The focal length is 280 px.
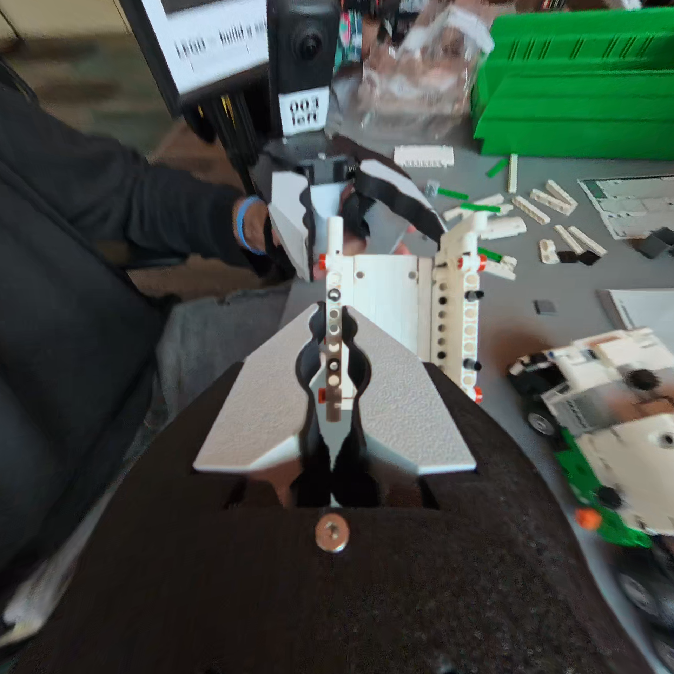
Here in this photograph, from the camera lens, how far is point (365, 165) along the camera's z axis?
8.43 inches

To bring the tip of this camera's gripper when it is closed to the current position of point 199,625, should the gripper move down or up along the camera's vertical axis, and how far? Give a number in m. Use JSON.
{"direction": "down", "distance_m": 0.056}

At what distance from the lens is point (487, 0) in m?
0.932

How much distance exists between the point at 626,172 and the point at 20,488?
0.780m

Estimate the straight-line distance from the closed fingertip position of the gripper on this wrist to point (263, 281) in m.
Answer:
1.195

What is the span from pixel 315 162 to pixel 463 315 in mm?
165

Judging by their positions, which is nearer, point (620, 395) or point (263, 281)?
point (620, 395)

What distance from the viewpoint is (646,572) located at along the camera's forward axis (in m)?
0.173

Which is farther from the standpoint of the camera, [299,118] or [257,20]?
[257,20]

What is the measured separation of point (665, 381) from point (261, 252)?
377 millimetres

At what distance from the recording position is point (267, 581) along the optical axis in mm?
44

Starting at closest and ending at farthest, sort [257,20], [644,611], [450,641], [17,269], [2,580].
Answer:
[450,641], [644,611], [17,269], [2,580], [257,20]

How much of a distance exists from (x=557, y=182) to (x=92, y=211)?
61.4 cm

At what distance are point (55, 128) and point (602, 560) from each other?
0.636m

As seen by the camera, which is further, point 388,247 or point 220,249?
point 220,249

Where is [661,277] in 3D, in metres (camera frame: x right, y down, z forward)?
(0.349, -0.064, 0.304)

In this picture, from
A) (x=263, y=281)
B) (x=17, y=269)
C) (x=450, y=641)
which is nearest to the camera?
(x=450, y=641)

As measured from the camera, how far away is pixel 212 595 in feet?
0.140

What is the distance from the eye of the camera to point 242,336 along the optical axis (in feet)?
1.579

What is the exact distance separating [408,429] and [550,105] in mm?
502

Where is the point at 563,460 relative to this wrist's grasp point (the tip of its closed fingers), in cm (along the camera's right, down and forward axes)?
(16.9, 10.7, 5.8)

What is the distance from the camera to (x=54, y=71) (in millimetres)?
2740

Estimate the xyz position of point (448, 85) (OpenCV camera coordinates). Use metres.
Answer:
(0.181, -0.408, 0.459)

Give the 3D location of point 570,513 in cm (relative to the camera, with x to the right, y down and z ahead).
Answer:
(17.5, 13.2, 21.1)

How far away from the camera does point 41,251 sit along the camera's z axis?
11.07 inches

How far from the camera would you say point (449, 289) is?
151 mm

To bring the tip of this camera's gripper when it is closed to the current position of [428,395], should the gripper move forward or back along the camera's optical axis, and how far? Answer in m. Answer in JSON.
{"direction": "back", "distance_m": 0.070}
